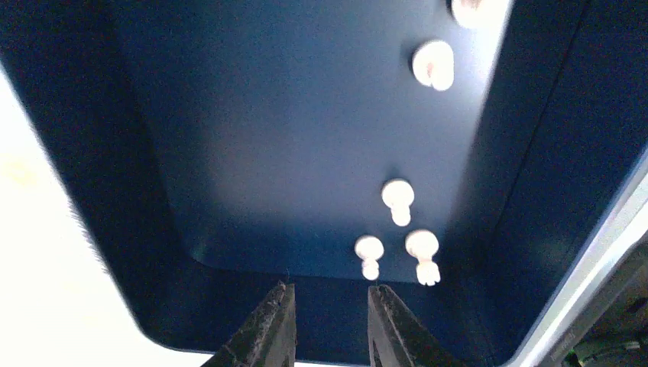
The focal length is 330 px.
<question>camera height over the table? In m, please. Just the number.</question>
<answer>0.145</answer>
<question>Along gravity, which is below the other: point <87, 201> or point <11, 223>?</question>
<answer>point <11, 223></answer>
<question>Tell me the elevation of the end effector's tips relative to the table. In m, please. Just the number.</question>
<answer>0.085</answer>
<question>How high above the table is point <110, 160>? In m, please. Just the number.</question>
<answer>0.033</answer>
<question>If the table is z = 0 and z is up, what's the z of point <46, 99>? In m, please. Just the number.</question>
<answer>0.048</answer>
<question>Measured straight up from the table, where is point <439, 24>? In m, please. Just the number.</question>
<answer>0.000</answer>
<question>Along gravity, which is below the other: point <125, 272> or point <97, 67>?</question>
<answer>point <97, 67></answer>
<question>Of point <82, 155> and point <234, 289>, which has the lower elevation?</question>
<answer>point <234, 289></answer>
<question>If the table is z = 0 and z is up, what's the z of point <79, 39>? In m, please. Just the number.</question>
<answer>0.023</answer>
